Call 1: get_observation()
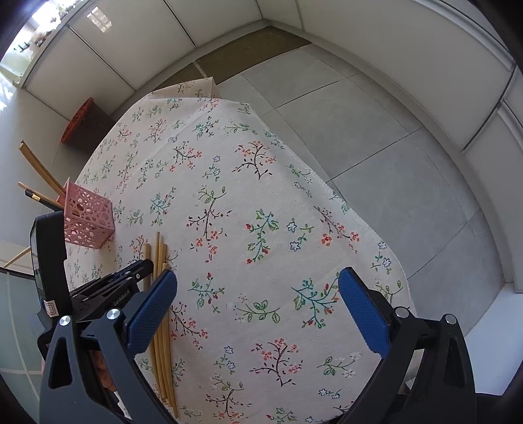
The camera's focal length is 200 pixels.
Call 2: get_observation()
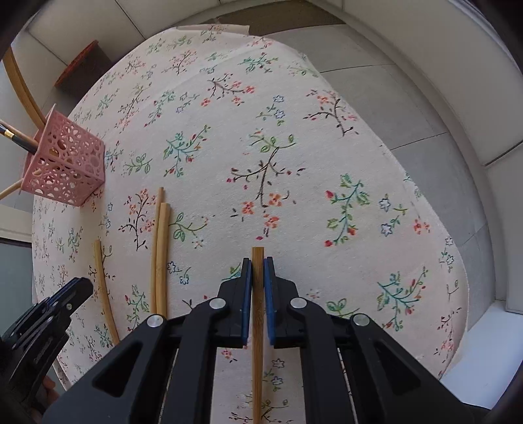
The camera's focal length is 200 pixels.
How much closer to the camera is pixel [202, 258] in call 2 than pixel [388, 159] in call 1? 0.274 m
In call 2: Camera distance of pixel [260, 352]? 0.112 m
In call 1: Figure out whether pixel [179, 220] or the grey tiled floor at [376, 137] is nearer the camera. pixel [179, 220]
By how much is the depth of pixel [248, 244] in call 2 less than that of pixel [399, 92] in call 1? 0.263 m
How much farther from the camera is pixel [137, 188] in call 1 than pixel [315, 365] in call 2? 0.226 m
